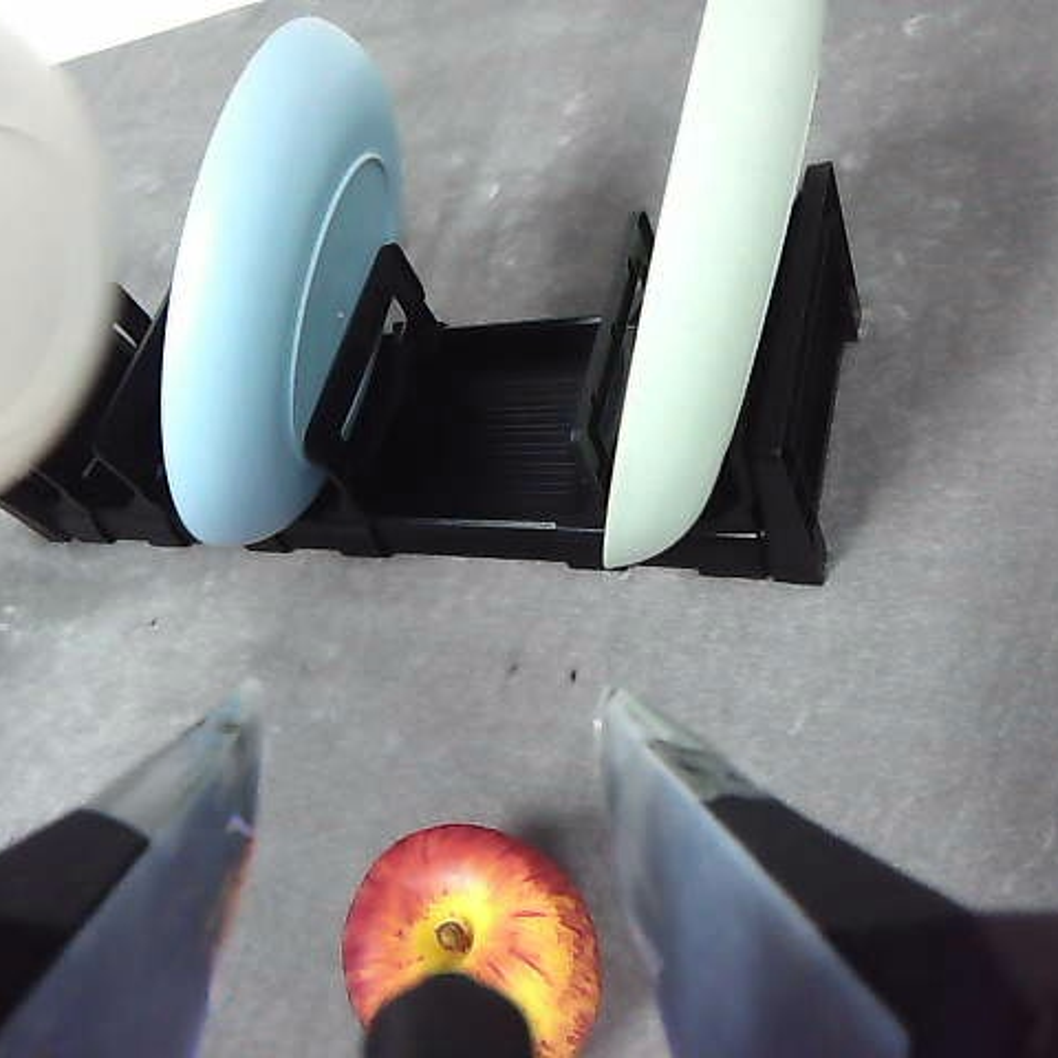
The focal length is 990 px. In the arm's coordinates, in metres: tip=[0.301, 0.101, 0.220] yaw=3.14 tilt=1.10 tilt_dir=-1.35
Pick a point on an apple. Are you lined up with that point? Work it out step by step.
Apple: pixel (468, 902)
Where the gripper would land if lowered straight down: (720, 1046)
Offset right in the image ≈ -0.053 m
Offset up in the image ≈ 0.029 m
Image right, in the arm's axes = (cos(yaw), sin(yaw)) = (cos(3.14), sin(3.14)) = (-1.000, 0.002)
Image up, in the arm's axes = (-sin(yaw), cos(yaw)) = (-0.002, -1.000)
Move = offset right × image right + offset up × image up = -0.053 × (-1.000, 0.002) + 0.029 × (-0.002, -1.000) = (0.053, -0.029) m
Goal = tip + move = (0.301, 0.101) + (0.053, -0.029) = (0.354, 0.072) m
Distance to move = √(0.053² + (-0.029)²) = 0.060 m
Lined up (within 0.02 m)? 0.060 ≥ 0.02, so no
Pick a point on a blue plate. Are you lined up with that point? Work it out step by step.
Blue plate: pixel (296, 199)
Where the gripper would land if lowered straight down: (720, 1046)
Offset right in the image ≈ -0.062 m
Offset up in the image ≈ 0.211 m
Image right, in the arm's axes = (cos(yaw), sin(yaw)) = (cos(3.14), sin(3.14)) = (-1.000, 0.002)
Image up, in the arm's axes = (-sin(yaw), cos(yaw)) = (-0.002, -1.000)
Move = offset right × image right + offset up × image up = -0.062 × (-1.000, 0.002) + 0.211 × (-0.002, -1.000) = (0.062, -0.211) m
Goal = tip + move = (0.301, 0.101) + (0.062, -0.211) = (0.363, -0.110) m
Distance to move = √(0.062² + (-0.211)²) = 0.220 m
Lined up (within 0.02 m)? 0.220 ≥ 0.02, so no
